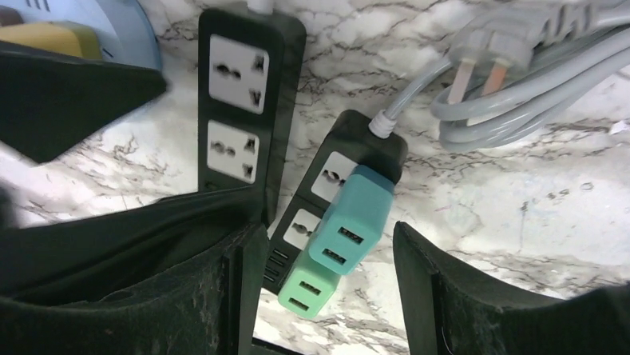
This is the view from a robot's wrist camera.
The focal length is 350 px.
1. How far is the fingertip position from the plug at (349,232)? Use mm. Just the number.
22
